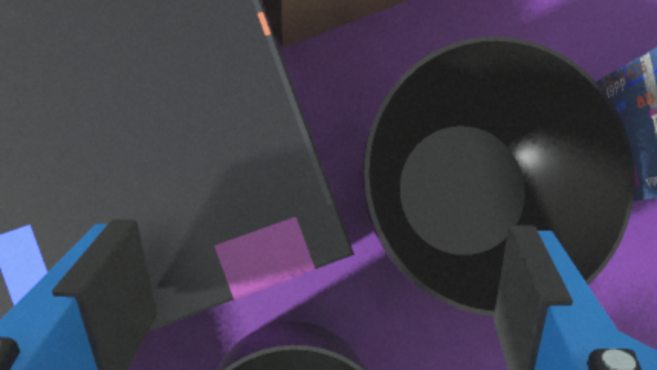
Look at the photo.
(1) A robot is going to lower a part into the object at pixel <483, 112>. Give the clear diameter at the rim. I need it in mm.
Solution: 85
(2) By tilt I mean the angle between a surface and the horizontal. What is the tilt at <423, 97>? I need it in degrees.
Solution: 62
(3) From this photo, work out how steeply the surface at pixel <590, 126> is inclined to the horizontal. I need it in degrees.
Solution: 78
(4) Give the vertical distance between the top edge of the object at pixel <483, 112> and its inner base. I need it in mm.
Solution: 41
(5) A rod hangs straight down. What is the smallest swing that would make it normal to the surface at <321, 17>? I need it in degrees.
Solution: 90
